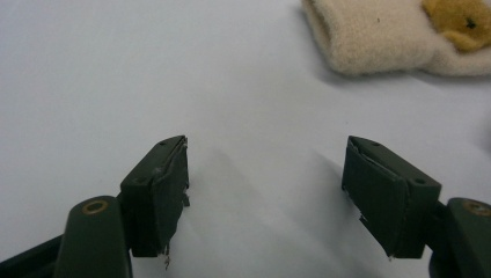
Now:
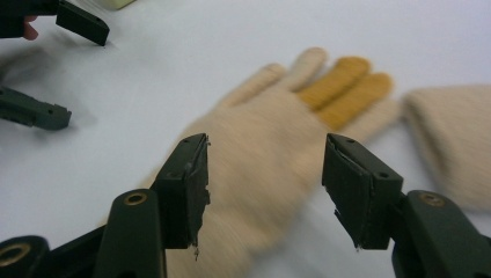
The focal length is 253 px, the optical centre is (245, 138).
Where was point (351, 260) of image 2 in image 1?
[240, 125]
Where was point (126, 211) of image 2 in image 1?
on the gripper
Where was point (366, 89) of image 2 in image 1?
out of view
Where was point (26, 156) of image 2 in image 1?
out of view
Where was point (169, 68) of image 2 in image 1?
out of view
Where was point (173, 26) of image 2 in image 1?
out of view
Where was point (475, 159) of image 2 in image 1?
[351, 22]
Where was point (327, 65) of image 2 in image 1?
out of view
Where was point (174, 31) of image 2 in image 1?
out of view
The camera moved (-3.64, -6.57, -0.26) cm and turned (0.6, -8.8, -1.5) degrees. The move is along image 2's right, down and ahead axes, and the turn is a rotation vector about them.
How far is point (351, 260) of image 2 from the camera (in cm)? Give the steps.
Same point in image 1: (240, 125)
Lens distortion: small
Without the rotation = (240, 125) rotated by (-0.6, 8.8, 1.5) degrees = (279, 128)
Parallax in y = 128 - 260 = -132 px
Pixels from centre = 128 - 138 = -10 px
Depth = (focal length × move down - pixels from centre × move ahead) / parallax = (253 × (-6.57) - (-10) × (-0.26)) / (-132) = (-1662.21 - 2.6) / (-132) = -1664.81 / (-132) = 12.6 cm
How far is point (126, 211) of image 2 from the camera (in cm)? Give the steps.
Same point in image 1: it moves with the camera, so can't triangulate
Depth by eye ≈ 6.1 cm
